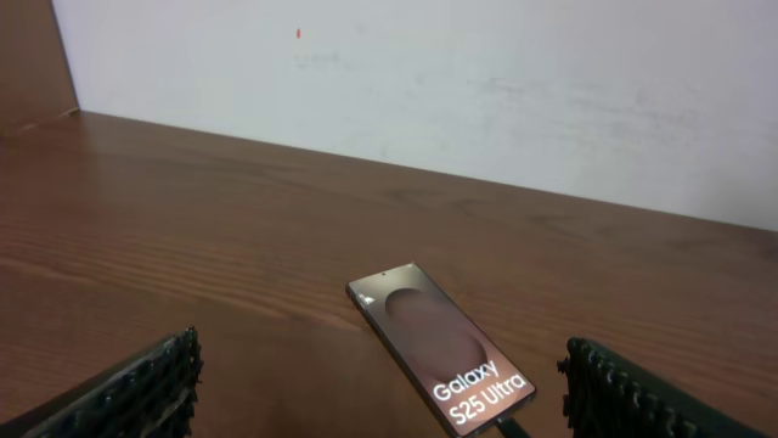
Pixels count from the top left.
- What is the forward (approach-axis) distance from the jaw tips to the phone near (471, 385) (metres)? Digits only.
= 0.131
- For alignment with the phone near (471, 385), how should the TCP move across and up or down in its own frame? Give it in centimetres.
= 5.7 to the right; 15.9 down
